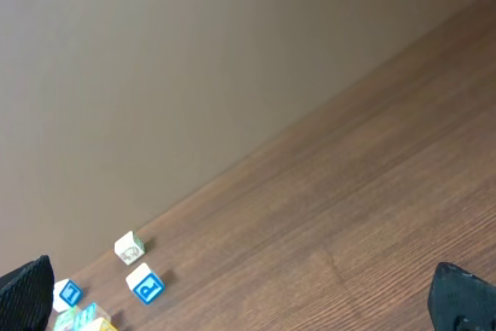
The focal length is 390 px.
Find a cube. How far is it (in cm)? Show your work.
Pixel: (144, 283)
Opposite edges: (133, 271), (157, 296)
Span in pixels = sqrt((157 - 133)^2 + (296 - 271)^2) = 35 px
True span ≈ 4.1 cm
Depth = focal length * true span / span in pixels = 390 * 4.1 / 35 = 45.7 cm
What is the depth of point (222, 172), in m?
0.645
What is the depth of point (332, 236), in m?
0.376
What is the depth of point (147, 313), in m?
0.439
